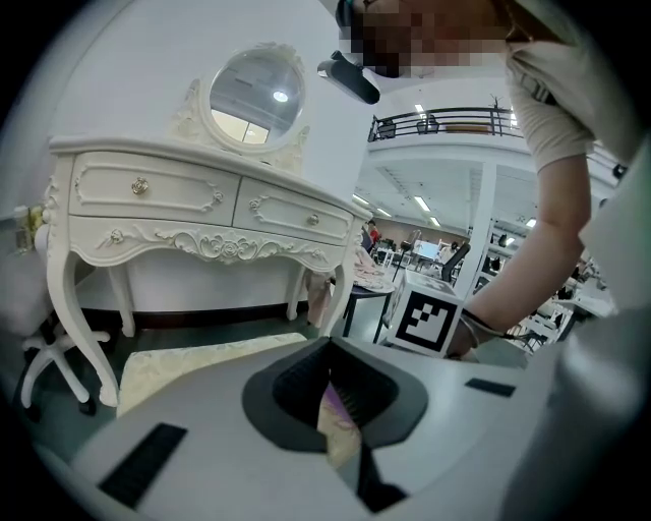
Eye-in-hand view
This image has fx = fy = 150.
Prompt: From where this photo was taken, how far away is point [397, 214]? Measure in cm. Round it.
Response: That's 564 cm.

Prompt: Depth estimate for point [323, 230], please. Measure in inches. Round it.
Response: Depth: 19 in.

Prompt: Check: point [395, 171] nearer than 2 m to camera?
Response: No

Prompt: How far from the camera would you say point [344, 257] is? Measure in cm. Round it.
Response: Looks like 59 cm.

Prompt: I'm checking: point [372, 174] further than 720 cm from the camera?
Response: No

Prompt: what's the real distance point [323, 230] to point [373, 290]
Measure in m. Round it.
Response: Estimated: 0.42 m.

